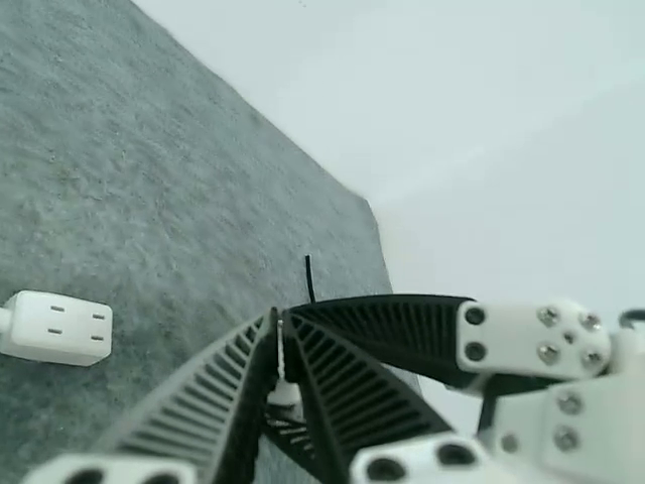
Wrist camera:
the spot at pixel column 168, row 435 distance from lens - 0.08 m
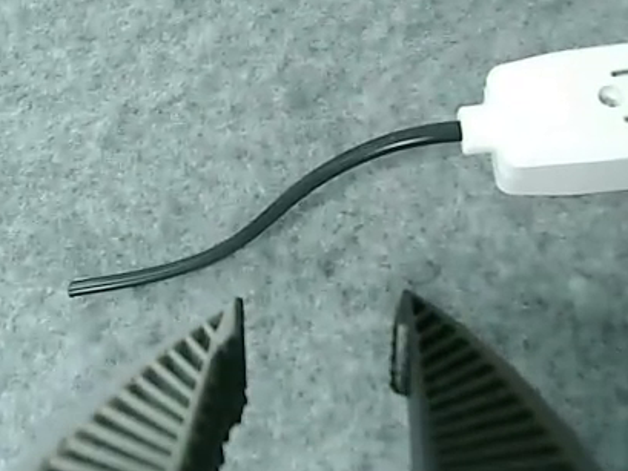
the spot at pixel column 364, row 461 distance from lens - 0.17 m
